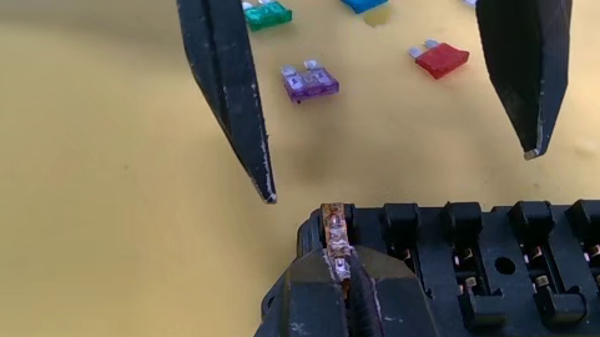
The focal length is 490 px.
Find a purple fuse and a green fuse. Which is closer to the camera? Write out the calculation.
Purple fuse: at (313, 83), depth ≈ 18.0 cm
Green fuse: at (268, 14), depth ≈ 20.6 cm
Depths: 18.0 < 20.6
Answer: purple fuse
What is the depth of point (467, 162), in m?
0.165
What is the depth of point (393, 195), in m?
0.157
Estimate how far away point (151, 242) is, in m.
0.144
